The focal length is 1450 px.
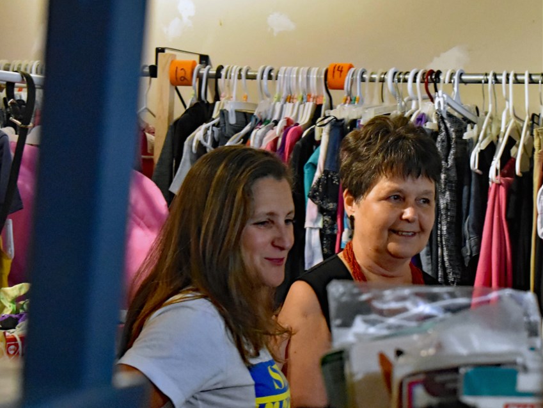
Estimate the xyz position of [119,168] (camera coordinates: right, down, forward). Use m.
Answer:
(-0.05, -0.01, 0.49)

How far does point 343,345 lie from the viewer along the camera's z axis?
3.16 ft

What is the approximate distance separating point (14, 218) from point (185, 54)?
10.3 feet

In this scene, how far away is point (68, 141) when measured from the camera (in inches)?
18.9

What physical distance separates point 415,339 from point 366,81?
4.69m

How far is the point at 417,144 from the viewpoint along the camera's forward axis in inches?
133

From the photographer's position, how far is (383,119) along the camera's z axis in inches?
138

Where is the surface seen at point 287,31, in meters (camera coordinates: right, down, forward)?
(0.08, -0.87, 7.38)

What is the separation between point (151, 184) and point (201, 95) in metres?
0.78

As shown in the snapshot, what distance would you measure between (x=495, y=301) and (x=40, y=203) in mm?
536

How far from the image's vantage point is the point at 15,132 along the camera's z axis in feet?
18.8

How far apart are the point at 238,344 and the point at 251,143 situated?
3.28 metres

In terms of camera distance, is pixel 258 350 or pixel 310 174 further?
pixel 310 174

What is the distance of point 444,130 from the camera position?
16.2 ft

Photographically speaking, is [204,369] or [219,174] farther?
[219,174]

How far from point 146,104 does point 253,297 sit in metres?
4.86

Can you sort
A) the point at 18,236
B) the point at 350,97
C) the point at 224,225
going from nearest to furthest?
the point at 224,225, the point at 18,236, the point at 350,97

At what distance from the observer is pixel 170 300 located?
7.56 feet

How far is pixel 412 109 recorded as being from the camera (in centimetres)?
533

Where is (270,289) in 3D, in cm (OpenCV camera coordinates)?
(0, 18, 304)

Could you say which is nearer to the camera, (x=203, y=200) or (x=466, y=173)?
(x=203, y=200)

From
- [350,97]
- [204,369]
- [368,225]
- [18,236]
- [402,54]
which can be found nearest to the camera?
[204,369]

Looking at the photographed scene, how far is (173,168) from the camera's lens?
585 centimetres
